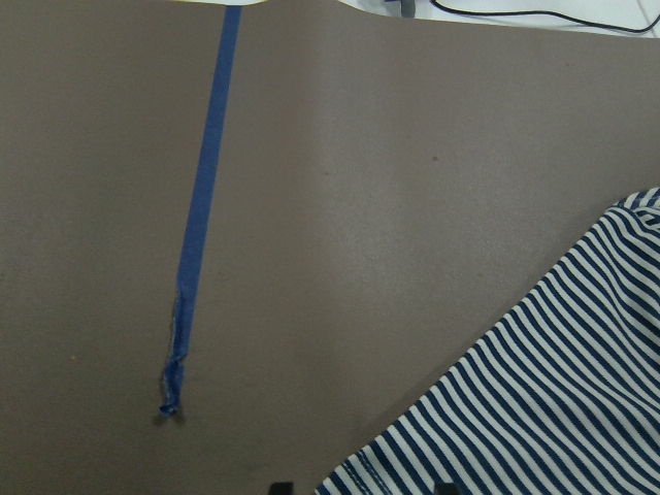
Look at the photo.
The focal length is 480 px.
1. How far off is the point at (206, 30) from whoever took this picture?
Its depth is about 0.298 metres.
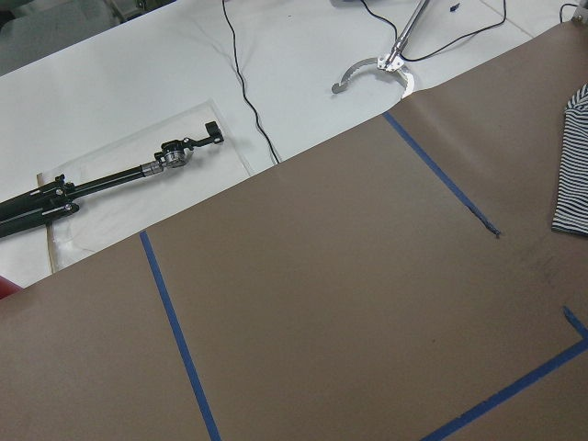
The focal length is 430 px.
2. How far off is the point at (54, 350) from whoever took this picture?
Its depth is about 0.535 metres.
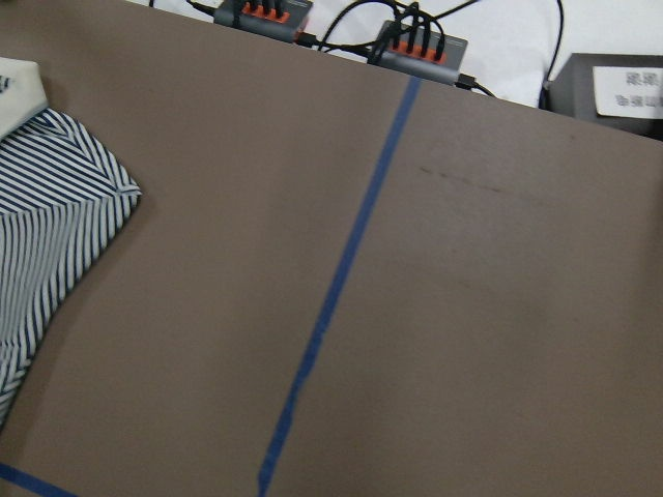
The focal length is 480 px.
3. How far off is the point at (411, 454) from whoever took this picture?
Its depth is about 0.338 metres.
